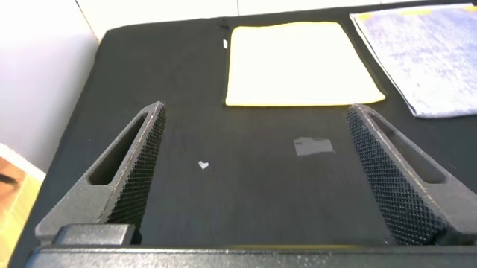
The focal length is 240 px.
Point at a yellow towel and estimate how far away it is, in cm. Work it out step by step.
Pixel: (297, 67)
Endpoints: (229, 64), (362, 64)
Size in pixels = 362 − 229 = 133 px
Actual size ≈ 28.6 cm
Distance from the camera = focal length × actual size / size in pixels = 240 × 28.6 / 133 = 51.6 cm
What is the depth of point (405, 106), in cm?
43.9
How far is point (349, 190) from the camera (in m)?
0.34
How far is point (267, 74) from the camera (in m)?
0.51
